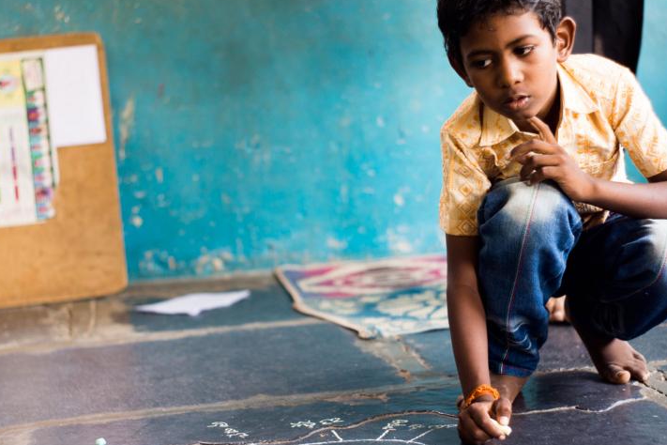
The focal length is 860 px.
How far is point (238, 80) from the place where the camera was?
2820mm

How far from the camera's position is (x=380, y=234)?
9.69 feet

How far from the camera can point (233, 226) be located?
9.47ft

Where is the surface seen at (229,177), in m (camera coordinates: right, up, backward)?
(-0.35, 0.15, -2.86)

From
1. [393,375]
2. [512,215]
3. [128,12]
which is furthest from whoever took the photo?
[128,12]

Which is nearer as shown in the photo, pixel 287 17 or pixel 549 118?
pixel 549 118

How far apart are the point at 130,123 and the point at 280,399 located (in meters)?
1.41

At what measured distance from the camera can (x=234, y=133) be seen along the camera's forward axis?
9.34 feet

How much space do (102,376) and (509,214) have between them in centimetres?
101

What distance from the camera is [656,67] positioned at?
9.67ft

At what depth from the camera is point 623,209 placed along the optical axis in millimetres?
1421

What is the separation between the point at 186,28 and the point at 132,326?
3.29 feet

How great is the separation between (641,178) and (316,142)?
45.5 inches

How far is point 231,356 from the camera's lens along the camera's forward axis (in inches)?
79.0

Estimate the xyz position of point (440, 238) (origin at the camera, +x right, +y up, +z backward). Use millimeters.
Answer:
(372, -57, -2977)

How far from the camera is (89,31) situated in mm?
2722

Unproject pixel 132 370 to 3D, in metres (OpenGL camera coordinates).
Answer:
(-0.45, -0.33, -1.94)

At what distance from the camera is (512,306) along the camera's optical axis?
1.45 meters

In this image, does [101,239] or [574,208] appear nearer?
[574,208]

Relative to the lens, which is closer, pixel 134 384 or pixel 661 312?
pixel 661 312

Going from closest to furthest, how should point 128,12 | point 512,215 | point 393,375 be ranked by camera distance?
point 512,215 → point 393,375 → point 128,12

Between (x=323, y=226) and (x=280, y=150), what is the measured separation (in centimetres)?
30

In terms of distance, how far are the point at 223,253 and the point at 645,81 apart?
5.13ft
